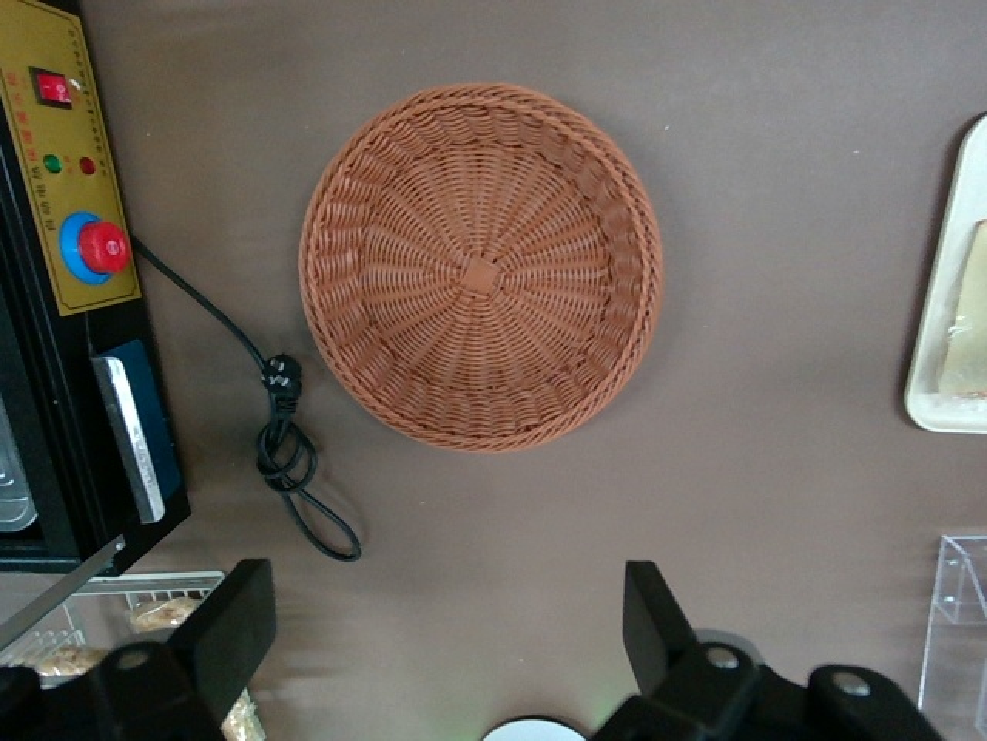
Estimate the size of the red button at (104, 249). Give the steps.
True span ≈ 4.1 cm
Edge pixels: (104, 223), (104, 274)
Span in the image = 274 − 223 = 51 px
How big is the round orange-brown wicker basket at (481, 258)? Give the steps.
True span ≈ 28.8 cm
Edge pixels: (481, 85), (481, 450)
Span in the image = 450 − 85 = 365 px
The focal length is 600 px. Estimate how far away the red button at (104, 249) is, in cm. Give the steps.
Depth = focal length × true span ÷ span in the image = 600 × 4.1 ÷ 51 = 48.2 cm
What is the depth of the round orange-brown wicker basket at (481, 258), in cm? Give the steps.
Depth = focal length × true span ÷ span in the image = 600 × 28.8 ÷ 365 = 47.3 cm
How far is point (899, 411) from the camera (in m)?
0.531
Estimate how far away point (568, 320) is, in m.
0.521
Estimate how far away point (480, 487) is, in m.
0.594
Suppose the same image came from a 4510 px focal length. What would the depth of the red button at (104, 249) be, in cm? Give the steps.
Depth = focal length × true span ÷ span in the image = 4510 × 4.1 ÷ 51 = 362.6 cm
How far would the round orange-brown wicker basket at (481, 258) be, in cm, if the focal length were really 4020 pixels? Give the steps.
Depth = focal length × true span ÷ span in the image = 4020 × 28.8 ÷ 365 = 317.2 cm
